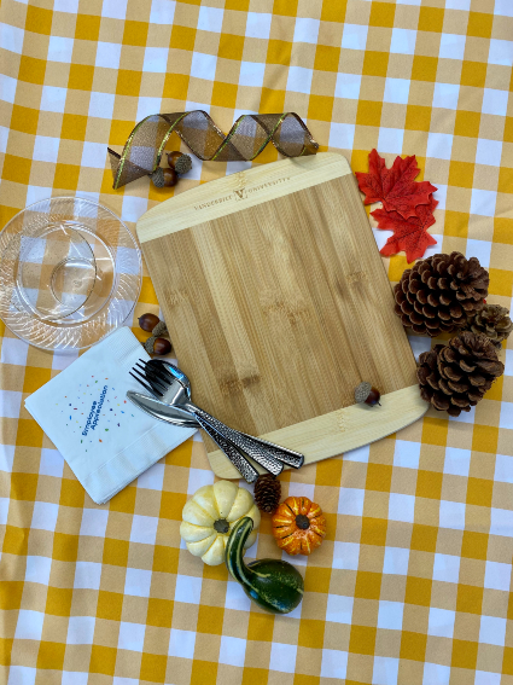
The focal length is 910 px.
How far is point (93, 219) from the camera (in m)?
0.909
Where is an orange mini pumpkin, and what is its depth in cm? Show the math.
Position in the image: (298, 526)
Endpoints: (297, 497), (301, 553)
Size in pixels = sqrt((301 - 297)^2 + (553 - 497)^2) = 56 px
True size ≈ 5.4 cm
Distance = focal length * true size / size in pixels = 910 * 5.4 / 56 = 87.8 cm
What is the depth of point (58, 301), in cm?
90.5
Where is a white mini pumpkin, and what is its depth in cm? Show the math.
Position in the image: (216, 520)
Endpoints: (191, 552), (240, 488)
Size in pixels = sqrt((240 - 191)^2 + (552 - 488)^2) = 81 px
True size ≈ 7.7 cm
Distance = focal length * true size / size in pixels = 910 * 7.7 / 81 = 86.5 cm
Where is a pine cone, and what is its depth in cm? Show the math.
Position in the image: (441, 294)
Endpoints: (397, 314), (487, 271)
Size in pixels = sqrt((487 - 397)^2 + (314 - 271)^2) = 100 px
True size ≈ 9.2 cm
Distance = focal length * true size / size in pixels = 910 * 9.2 / 100 = 83.7 cm
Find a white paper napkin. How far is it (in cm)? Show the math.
Position in the image: (103, 418)
Endpoints: (86, 352), (122, 488)
Size in pixels = sqrt((122 - 86)^2 + (488 - 352)^2) = 141 px
True size ≈ 14.0 cm
Distance = focal length * true size / size in pixels = 910 * 14.0 / 141 = 90.4 cm
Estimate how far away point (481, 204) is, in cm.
90.8
